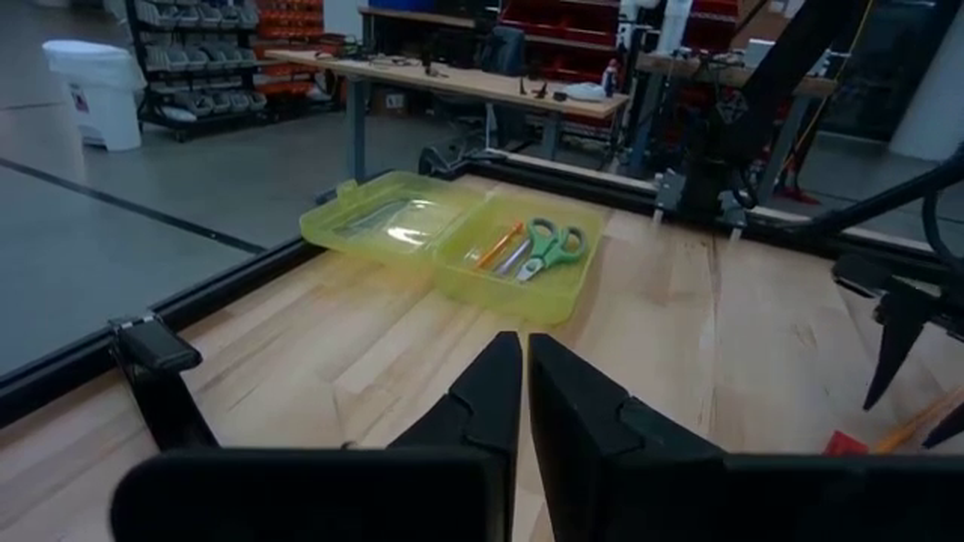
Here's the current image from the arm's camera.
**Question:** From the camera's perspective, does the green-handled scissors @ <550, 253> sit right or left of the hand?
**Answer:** Right.

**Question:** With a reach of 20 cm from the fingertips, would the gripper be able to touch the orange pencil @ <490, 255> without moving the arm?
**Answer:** No.

